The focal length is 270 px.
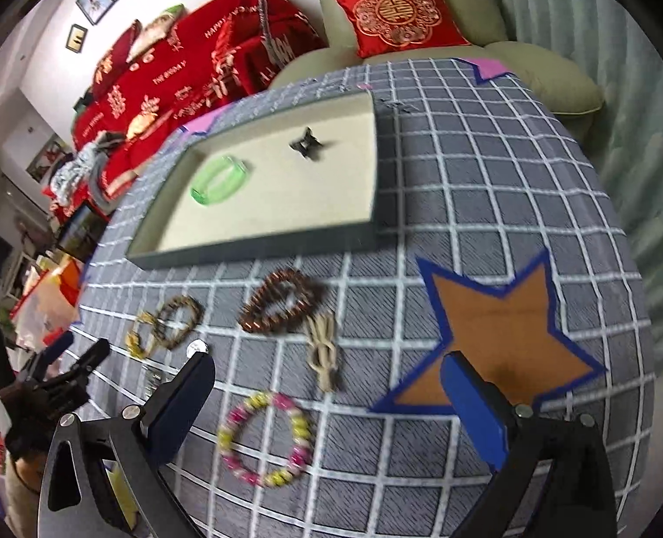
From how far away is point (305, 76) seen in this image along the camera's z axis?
1.953 feet

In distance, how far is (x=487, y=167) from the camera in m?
0.201

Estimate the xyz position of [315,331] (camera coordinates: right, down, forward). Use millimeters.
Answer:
(-11, 41, 173)

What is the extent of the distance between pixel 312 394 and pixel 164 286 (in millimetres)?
201

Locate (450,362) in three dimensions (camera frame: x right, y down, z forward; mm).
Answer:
(49, 38, 98)

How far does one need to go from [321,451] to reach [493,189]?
0.232 meters

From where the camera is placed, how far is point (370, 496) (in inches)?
4.42

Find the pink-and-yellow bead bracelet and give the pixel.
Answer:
(264, 438)

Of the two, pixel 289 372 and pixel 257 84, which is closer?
pixel 289 372

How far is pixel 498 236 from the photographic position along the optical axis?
168 millimetres

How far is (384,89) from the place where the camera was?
31.7cm

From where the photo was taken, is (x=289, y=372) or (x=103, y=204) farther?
(x=103, y=204)

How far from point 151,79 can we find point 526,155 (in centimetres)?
204.6

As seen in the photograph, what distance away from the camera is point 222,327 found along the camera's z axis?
200 millimetres

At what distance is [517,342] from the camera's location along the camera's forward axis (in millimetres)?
131

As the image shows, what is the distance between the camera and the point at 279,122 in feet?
1.017

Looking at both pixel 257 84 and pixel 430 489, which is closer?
pixel 430 489

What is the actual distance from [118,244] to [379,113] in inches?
17.53

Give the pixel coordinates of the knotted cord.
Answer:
[323,351]
